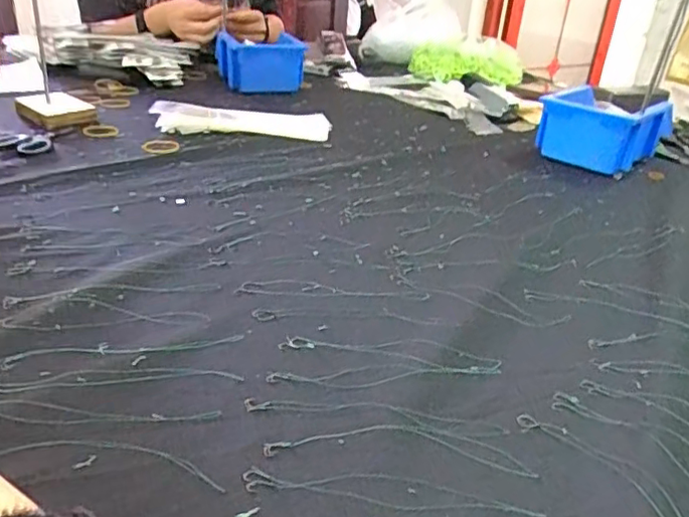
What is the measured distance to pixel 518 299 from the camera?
0.490 m

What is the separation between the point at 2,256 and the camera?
0.497 meters

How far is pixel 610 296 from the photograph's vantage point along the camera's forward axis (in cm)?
50.4

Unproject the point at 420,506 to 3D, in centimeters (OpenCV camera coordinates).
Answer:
(3.9, 12.5, 30.8)

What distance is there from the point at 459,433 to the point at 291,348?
0.412ft

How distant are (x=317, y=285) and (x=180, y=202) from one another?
20.5cm

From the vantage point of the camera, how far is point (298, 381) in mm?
386

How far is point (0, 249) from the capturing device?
0.505 metres

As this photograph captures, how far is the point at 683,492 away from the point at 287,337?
9.88 inches

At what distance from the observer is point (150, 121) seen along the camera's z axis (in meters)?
0.809

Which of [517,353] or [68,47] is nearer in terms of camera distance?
[517,353]

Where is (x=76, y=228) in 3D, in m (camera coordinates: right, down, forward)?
(-0.241, -0.027, 0.550)

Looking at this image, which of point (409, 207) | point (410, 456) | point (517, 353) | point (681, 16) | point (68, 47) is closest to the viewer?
point (410, 456)

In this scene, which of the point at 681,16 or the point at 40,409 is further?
the point at 681,16

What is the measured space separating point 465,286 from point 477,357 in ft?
0.320

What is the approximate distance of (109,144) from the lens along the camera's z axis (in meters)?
0.746

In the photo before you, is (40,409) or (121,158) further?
(121,158)

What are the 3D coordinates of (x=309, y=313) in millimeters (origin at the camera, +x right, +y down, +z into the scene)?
(-26, 41, 454)

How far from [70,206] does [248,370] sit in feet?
1.019

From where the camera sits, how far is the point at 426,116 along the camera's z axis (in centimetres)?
96.9

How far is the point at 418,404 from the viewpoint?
371 millimetres

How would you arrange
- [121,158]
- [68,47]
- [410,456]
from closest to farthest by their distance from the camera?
[410,456] < [121,158] < [68,47]

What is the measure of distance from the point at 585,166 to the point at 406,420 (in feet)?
1.768
